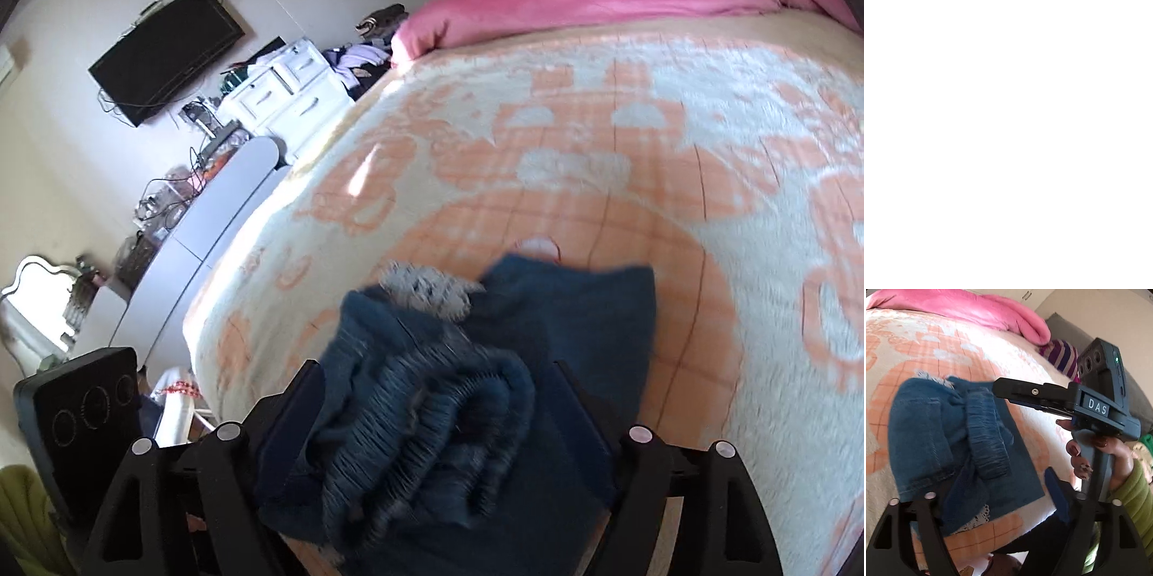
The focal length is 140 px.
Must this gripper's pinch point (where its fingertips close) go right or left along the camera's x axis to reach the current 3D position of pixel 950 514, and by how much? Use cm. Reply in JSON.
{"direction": "left", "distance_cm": 3.4}

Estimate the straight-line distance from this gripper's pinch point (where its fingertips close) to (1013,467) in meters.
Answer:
0.07

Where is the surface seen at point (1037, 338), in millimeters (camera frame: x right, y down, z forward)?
(272, -899, 1052)

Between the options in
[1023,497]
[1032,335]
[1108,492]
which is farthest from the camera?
[1032,335]

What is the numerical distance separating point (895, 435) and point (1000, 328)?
98.0 cm

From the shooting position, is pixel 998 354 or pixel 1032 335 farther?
pixel 1032 335

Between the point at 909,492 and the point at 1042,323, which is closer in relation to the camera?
the point at 909,492

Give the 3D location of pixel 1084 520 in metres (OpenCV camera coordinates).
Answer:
(0.039, 0.045, 0.051)

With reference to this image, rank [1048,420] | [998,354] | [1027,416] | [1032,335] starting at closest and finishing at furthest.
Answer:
[1027,416] → [1048,420] → [998,354] → [1032,335]

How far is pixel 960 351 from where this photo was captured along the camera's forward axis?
308 millimetres

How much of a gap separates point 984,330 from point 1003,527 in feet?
2.60

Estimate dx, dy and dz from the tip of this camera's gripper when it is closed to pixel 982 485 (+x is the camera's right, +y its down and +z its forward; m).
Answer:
(-0.028, 0.025, 0.019)

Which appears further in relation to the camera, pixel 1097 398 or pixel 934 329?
pixel 934 329

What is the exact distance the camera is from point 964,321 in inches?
20.58

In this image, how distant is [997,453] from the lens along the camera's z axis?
152 millimetres

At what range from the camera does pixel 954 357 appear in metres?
0.28

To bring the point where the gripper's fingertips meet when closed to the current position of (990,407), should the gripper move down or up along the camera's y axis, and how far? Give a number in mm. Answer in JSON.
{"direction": "up", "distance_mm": 70}

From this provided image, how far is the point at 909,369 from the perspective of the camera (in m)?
0.18

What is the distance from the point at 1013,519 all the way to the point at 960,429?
13.9 cm

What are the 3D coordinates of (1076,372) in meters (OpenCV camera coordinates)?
(0.569, -0.511, 0.977)

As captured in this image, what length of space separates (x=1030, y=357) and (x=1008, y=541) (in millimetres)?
785

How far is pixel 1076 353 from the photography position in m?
1.00

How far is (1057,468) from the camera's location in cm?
26.6

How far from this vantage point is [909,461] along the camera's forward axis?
0.10m

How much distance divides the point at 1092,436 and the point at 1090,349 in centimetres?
11.3

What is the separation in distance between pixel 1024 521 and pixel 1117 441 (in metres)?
0.16

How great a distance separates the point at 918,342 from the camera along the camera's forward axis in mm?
231
